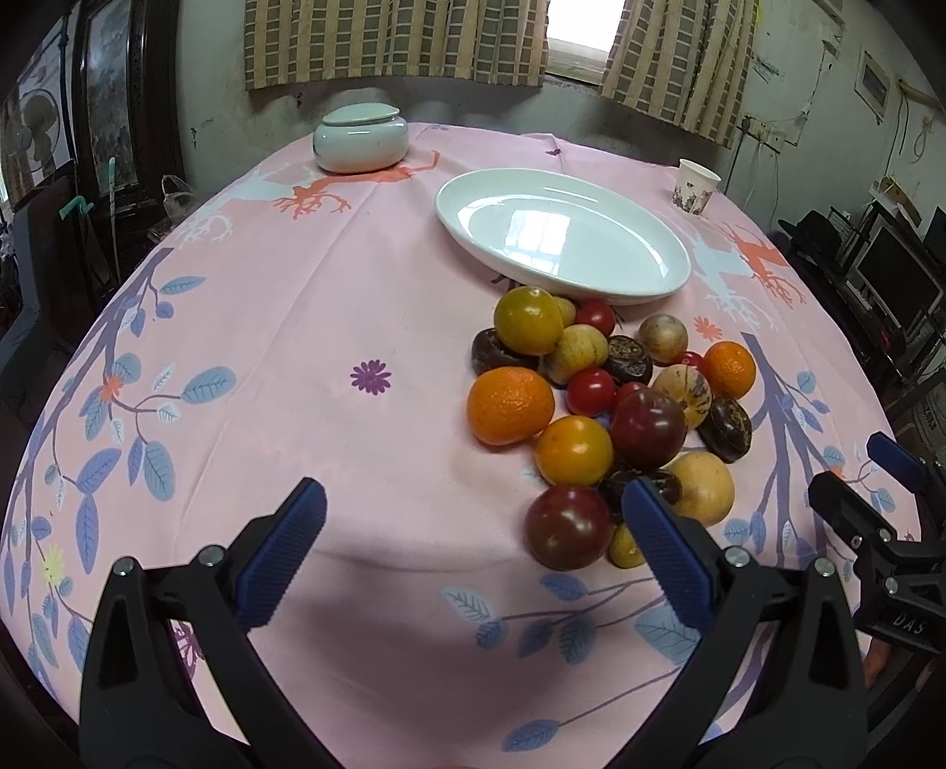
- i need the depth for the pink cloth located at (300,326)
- 23.2 cm.
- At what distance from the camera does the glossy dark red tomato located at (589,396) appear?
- 20.1 cm.
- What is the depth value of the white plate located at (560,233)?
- 34.4 cm.
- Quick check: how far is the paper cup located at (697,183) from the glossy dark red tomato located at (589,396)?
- 45.3 cm.
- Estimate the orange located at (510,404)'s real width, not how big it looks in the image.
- 4.4 cm.
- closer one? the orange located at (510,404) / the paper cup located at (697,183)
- The orange.
